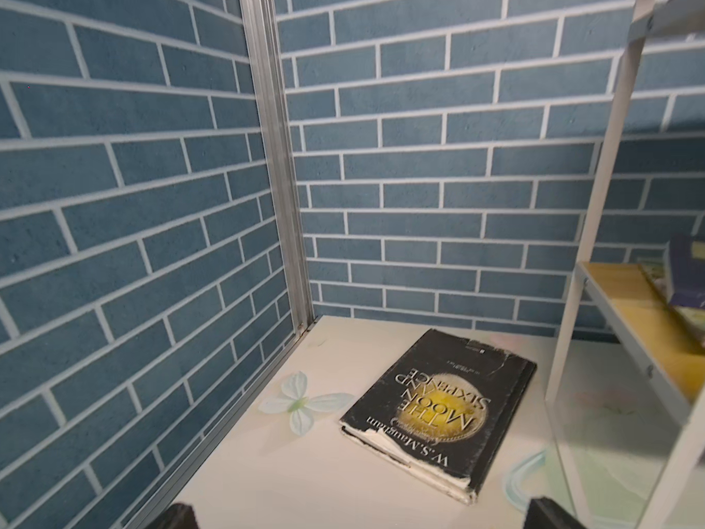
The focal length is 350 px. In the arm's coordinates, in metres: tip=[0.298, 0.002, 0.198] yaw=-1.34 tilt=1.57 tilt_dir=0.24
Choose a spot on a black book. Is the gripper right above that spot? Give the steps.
Black book: at (439, 406)
Where the gripper would land: below the picture
Gap right in the picture ≈ 0.079 m
Gap up in the picture ≈ 0.238 m
Picture right, in the arm's axes = (cos(yaw), sin(yaw)) = (cos(-1.34), sin(-1.34)) = (0.229, -0.973)
Picture up, in the arm's axes = (-sin(yaw), cos(yaw)) = (0.973, 0.229)
Move = gap right * picture right + gap up * picture up = 0.079 * (0.229, -0.973) + 0.238 * (0.973, 0.229) = (0.250, -0.022) m
New position = tip + move = (0.298, 0.002) + (0.250, -0.022) = (0.548, -0.020) m
Distance to move = sqrt(0.250^2 + (-0.022)^2) = 0.251 m
Lined up (within 0.02 m)? 0.251 >= 0.02, so no
